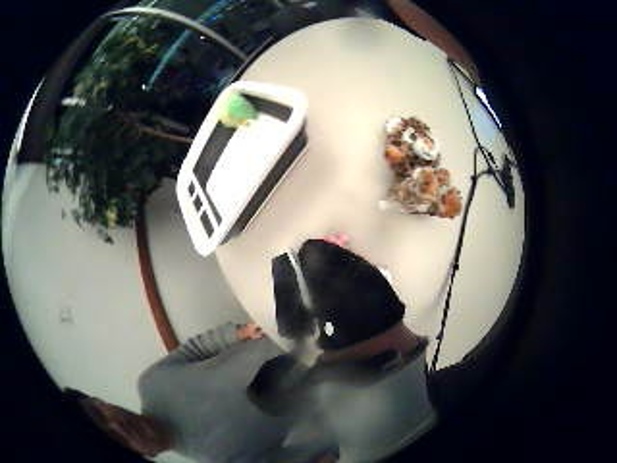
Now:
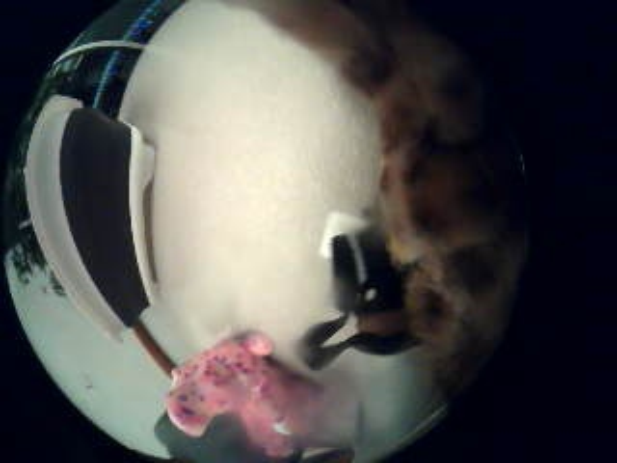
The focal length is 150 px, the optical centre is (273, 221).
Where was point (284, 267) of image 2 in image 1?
[364, 201]
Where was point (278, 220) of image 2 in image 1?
[365, 186]
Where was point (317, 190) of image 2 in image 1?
[378, 180]
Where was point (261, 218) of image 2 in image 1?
[360, 185]
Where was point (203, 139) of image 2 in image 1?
[341, 154]
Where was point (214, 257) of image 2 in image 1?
[334, 197]
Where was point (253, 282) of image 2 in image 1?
[350, 207]
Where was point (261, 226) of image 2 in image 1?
[359, 187]
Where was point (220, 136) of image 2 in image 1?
[349, 155]
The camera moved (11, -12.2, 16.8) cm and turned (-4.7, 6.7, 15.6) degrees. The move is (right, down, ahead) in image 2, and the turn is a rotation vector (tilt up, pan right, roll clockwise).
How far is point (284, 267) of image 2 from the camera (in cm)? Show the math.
Match in image 1: (364, 201)
Lens distortion: too large to triangulate
Depth ≈ 8.6 cm
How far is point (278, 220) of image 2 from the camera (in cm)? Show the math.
Match in image 1: (365, 186)
Lens distortion: too large to triangulate
Depth ≈ 8.3 cm
